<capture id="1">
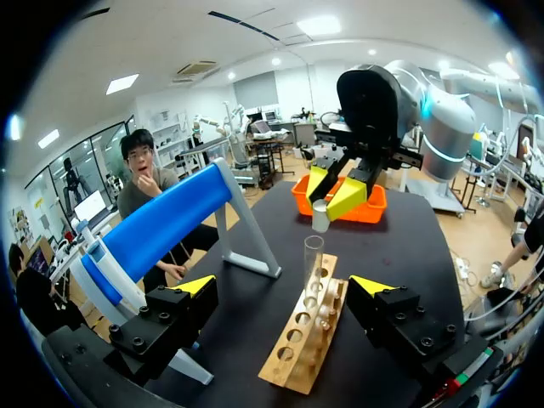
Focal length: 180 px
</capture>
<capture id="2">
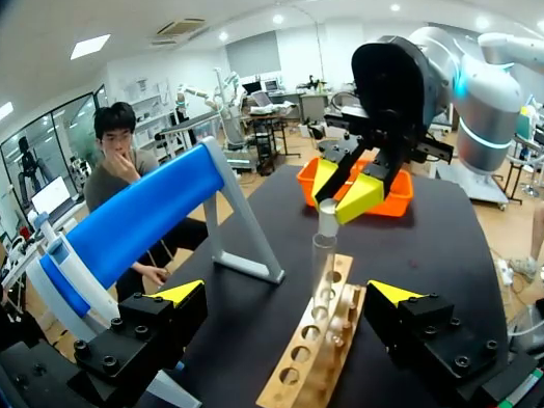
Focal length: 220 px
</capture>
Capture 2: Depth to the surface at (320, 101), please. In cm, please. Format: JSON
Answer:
{"result_cm": 355.8}
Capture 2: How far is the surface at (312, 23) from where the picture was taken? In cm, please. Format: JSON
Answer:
{"result_cm": 385.0}
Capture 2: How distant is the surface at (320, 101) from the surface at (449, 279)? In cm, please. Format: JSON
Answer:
{"result_cm": 384.6}
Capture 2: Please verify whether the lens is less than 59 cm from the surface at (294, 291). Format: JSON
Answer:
{"result": true}
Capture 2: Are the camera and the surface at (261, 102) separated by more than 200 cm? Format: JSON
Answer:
{"result": true}
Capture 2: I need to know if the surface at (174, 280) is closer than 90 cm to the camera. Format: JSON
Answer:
{"result": true}
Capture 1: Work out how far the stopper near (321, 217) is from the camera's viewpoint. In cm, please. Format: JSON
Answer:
{"result_cm": 17.4}
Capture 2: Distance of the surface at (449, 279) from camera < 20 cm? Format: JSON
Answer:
{"result": false}
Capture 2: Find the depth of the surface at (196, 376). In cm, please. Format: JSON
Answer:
{"result_cm": 25.1}
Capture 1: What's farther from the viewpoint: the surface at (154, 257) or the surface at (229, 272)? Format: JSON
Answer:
{"result": "surface at (229, 272)"}
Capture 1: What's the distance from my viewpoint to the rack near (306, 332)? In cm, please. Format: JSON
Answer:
{"result_cm": 20.4}
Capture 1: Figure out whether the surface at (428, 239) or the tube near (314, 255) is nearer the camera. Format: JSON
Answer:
{"result": "tube near (314, 255)"}
